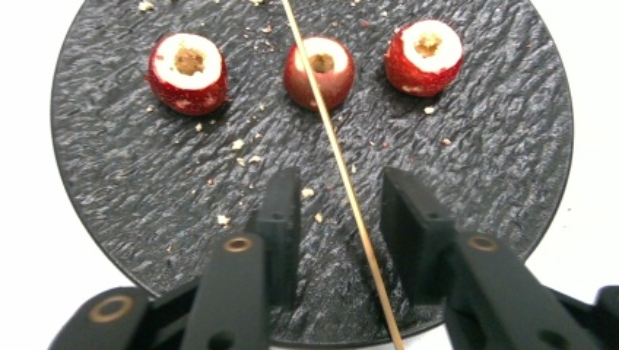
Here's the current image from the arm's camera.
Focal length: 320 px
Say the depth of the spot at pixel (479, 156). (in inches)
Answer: 5.1
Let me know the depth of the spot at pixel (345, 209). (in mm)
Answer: 123
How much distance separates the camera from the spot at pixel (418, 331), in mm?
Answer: 100
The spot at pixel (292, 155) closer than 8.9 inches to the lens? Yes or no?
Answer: yes
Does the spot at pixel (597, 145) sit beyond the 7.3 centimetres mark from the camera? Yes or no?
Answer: yes
